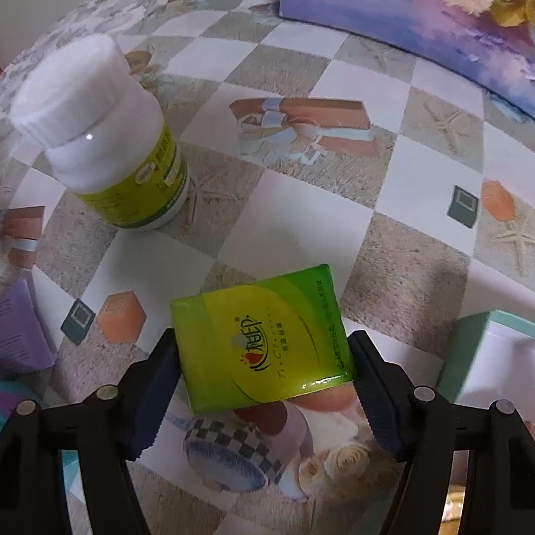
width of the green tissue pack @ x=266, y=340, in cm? 6.1 cm
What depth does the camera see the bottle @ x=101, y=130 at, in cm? 9.1 cm
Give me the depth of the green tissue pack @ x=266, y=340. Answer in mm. 102 mm
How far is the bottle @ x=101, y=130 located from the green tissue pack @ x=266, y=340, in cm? 9.8 cm
